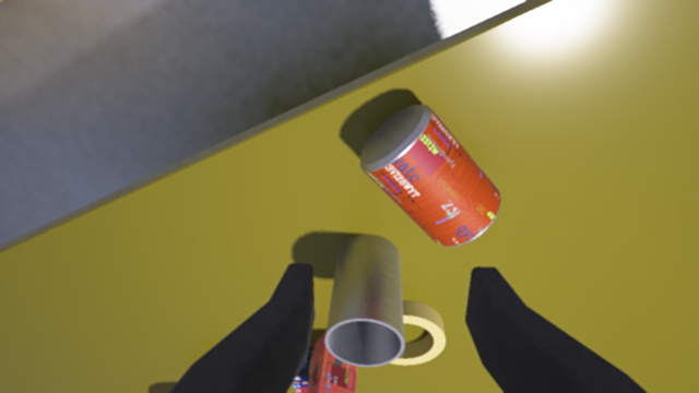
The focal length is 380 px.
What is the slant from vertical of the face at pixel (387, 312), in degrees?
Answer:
0 deg
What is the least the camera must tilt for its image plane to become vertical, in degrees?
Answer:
55 deg
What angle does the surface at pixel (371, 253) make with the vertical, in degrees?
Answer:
1 deg
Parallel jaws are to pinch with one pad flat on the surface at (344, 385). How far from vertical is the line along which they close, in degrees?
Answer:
90 deg
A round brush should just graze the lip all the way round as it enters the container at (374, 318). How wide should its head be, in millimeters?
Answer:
67 mm
